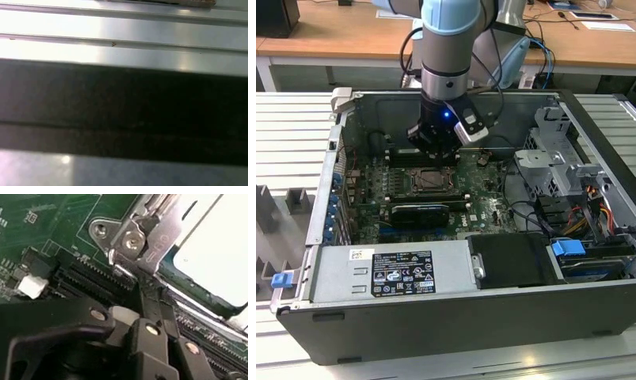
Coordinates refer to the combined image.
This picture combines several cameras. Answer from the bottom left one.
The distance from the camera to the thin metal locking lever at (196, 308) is 160 mm.
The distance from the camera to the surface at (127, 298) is 159 mm.
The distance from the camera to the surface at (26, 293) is 143 mm.
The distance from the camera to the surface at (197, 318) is 166 mm.
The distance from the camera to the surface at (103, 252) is 153 mm.
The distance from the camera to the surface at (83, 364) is 108 mm.
